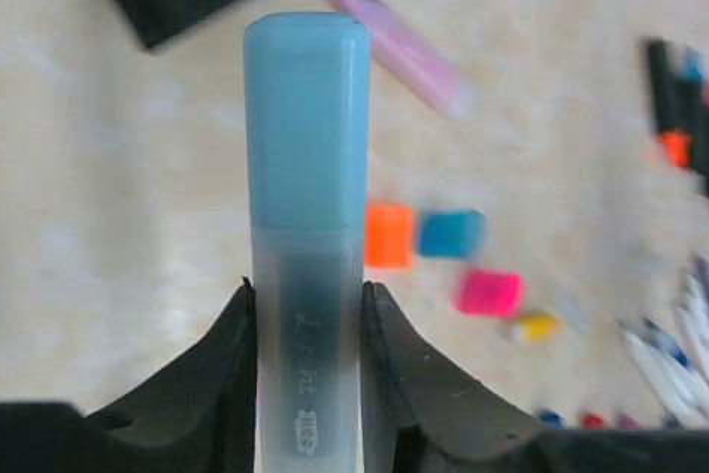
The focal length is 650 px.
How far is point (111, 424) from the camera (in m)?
0.074
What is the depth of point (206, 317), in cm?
27.2
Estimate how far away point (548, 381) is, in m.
0.404
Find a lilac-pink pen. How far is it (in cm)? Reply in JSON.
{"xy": [408, 57], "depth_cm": 33.0}
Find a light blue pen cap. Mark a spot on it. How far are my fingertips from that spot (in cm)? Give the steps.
Where the fingertips would meet: pixel (315, 299), depth ≈ 14.9 cm
Light blue pen cap: pixel (306, 49), depth ≈ 11.5 cm
Forward = object depth - fingertip depth = 11.5 - 14.9 = -3.4 cm
Right of the fingertips ≈ -0.1 cm
Down from the fingertips ≈ -4.9 cm
Distance = √(forward² + right² + down²) = √((-3.4)² + (-0.1)² + (-4.9)²) = 6.0 cm
